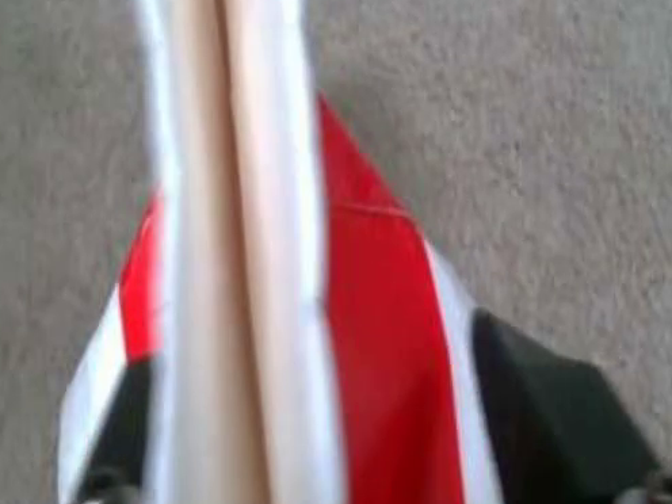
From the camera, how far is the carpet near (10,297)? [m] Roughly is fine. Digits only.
0.17

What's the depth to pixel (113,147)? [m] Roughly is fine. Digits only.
0.21

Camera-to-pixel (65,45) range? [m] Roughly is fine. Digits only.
0.22

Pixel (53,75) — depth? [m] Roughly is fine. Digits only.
0.21

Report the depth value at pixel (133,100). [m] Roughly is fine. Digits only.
0.22

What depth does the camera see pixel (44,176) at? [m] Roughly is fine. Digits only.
0.20

